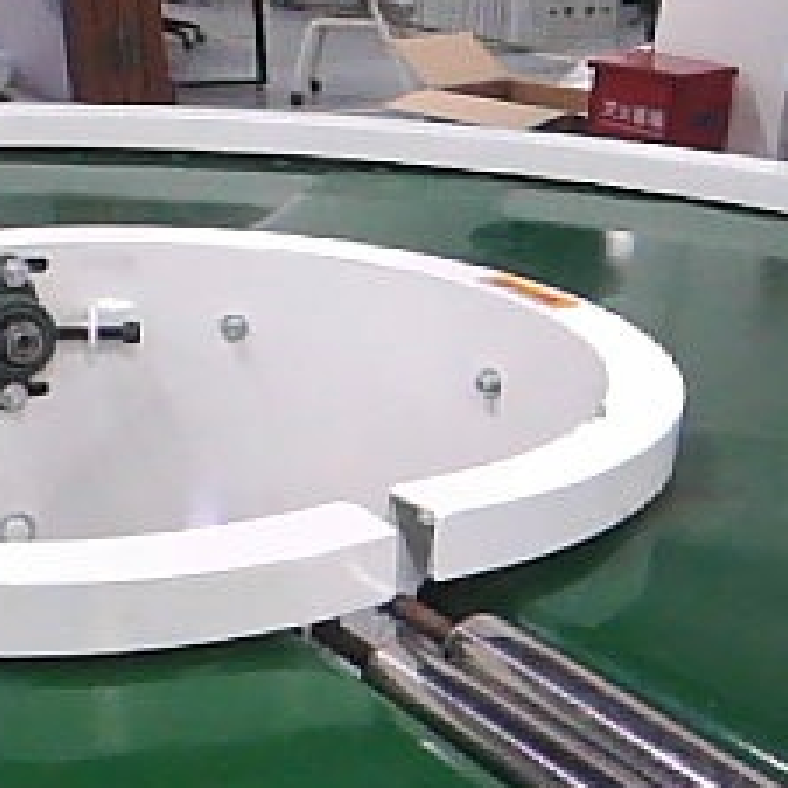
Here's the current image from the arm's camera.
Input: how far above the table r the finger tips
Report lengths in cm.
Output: 23.8 cm.
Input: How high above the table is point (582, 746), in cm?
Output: 0.0 cm.
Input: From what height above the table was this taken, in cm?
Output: 31.0 cm.
